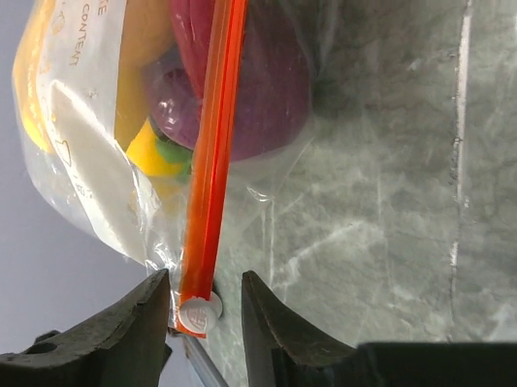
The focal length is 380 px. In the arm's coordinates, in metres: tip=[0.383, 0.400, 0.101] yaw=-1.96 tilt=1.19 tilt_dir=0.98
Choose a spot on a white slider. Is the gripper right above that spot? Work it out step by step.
White slider: pixel (198, 311)
Where the gripper would land: (373, 227)
Error right in the picture ≈ 0.019 m (measured parallel to the ground, though from here the point appears left of the landing spot)
Error up in the picture ≈ 0.004 m
Picture right, in the arm's axes = (cos(yaw), sin(yaw)) = (cos(-1.96), sin(-1.96)) = (-0.379, -0.925)
Picture up, in the arm's axes = (-sin(yaw), cos(yaw)) = (0.925, -0.379)
Move = error right * picture right + error up * picture up = 0.019 * (-0.379, -0.925) + 0.004 * (0.925, -0.379) = (-0.004, -0.019) m
New position = tip + move = (0.383, 0.400) + (-0.004, -0.019) = (0.379, 0.381) m
Distance to move = sqrt((-0.004)^2 + (-0.019)^2) = 0.019 m
Lined up (within 0.02 m)? 0.019 < 0.02, so yes
